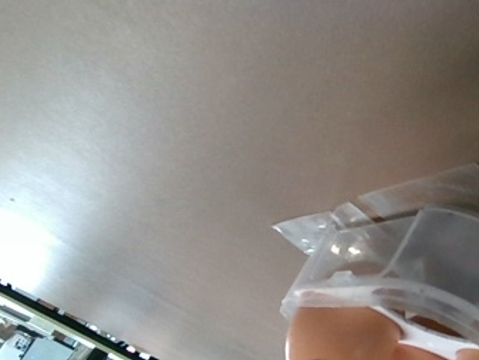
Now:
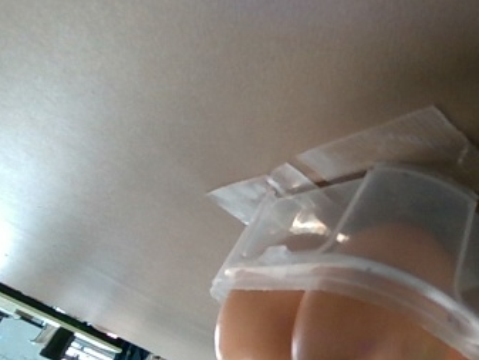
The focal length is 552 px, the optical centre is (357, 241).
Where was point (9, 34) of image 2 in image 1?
[125, 97]
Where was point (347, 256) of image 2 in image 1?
[403, 280]
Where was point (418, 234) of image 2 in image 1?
[461, 262]
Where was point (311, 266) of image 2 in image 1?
[374, 288]
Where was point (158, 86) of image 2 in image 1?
[246, 140]
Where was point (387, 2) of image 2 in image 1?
[443, 90]
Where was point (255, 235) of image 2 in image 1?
[319, 261]
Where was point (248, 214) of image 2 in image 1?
[310, 244]
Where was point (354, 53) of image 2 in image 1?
[414, 123]
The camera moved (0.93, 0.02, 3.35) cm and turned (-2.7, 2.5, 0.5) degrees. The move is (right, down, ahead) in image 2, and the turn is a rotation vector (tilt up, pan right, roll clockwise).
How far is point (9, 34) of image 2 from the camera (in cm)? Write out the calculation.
Same point in image 1: (125, 97)
Lens distortion: too large to triangulate
Estimated depth ≈ 16.7 cm
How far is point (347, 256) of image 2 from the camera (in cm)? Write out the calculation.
Same point in image 1: (403, 280)
Lens distortion: small
Without the rotation = (403, 280) rotated by (2.7, -2.5, -0.5) degrees = (379, 254)
Parallax in x = 379 - 347 = 32 px
Pixels from centre = 379 - 357 = 22 px
Depth = (focal length × move right - pixels from centre × move ahead) / parallax = (552 × 0.93 - 22 × 3.35) / 32 = (513.36 - 73.7) / 32 = 439.66 / 32 = 13.7 cm
